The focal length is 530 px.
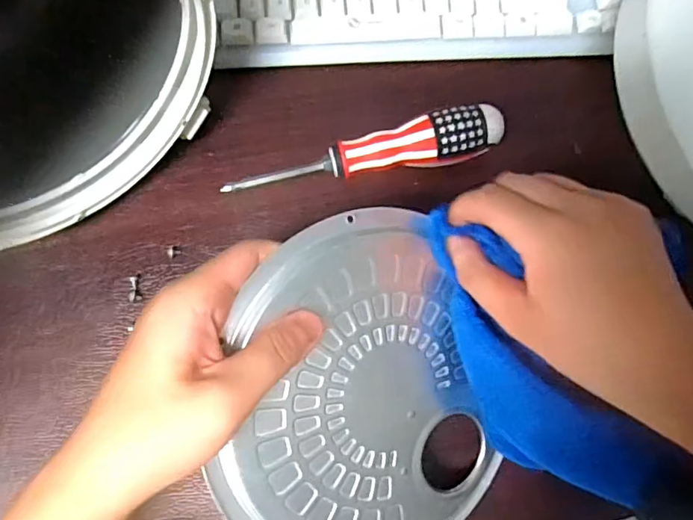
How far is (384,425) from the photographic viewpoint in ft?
0.861

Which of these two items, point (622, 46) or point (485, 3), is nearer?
point (622, 46)

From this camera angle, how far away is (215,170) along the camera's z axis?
35.3cm

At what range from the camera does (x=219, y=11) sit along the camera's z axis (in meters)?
0.364

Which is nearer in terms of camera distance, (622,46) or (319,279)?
(319,279)

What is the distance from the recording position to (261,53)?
36.2cm

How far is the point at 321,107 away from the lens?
0.376m

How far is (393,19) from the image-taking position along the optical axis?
374mm

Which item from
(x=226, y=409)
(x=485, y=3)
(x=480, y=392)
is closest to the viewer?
(x=226, y=409)

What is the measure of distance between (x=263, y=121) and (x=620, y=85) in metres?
0.229

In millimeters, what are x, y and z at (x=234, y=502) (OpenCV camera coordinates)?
(-50, 108, 235)

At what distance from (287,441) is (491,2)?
13.12 inches

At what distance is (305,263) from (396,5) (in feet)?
0.773

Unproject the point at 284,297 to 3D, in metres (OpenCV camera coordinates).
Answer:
(-0.028, 0.017, 0.237)

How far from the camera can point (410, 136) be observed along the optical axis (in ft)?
1.098

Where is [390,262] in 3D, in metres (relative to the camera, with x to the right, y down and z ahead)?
(0.022, 0.001, 0.262)

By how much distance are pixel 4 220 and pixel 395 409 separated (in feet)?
0.757

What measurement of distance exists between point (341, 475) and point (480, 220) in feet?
0.457

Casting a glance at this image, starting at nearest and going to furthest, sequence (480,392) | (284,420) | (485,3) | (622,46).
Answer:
(284,420) → (480,392) → (622,46) → (485,3)

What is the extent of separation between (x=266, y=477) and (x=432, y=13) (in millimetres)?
324

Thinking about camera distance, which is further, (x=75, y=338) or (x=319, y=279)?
(x=75, y=338)

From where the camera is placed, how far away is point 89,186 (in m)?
0.316

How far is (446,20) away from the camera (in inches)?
14.85
